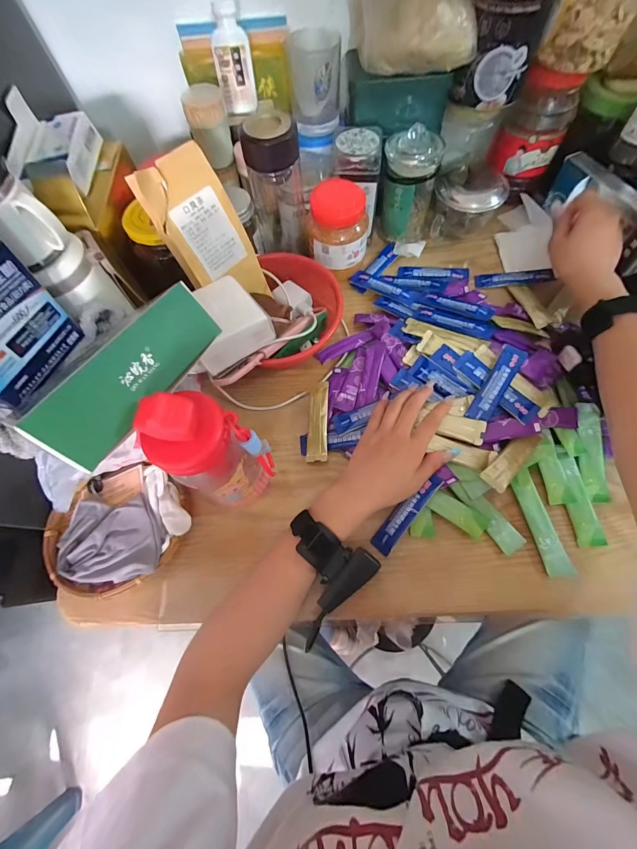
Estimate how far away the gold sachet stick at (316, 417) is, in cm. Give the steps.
Opposite edges: (319, 382), (318, 462)
Physical span ≈ 10.0 cm
Apparent span = √((319 − 318)² + (462 − 382)²) = 80 px
Focal length ≈ 330 px
Distance from the camera = focal length × physical span ÷ apparent span = 330 × 10.0 ÷ 80 = 41.2 cm
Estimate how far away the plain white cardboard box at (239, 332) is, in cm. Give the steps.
Opposite edges: (224, 276), (224, 371)
Physical span ≈ 11.2 cm
Apparent span = 371 − 276 = 95 px
Distance from the camera = focal length × physical span ÷ apparent span = 330 × 11.2 ÷ 95 = 38.9 cm
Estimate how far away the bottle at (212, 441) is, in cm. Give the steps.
Opposite edges: (140, 401), (265, 488)
Physical span ≈ 13.9 cm
Apparent span = √((265 − 140)² + (488 − 401)²) = 152 px
Distance from the camera = focal length × physical span ÷ apparent span = 330 × 13.9 ÷ 152 = 30.2 cm
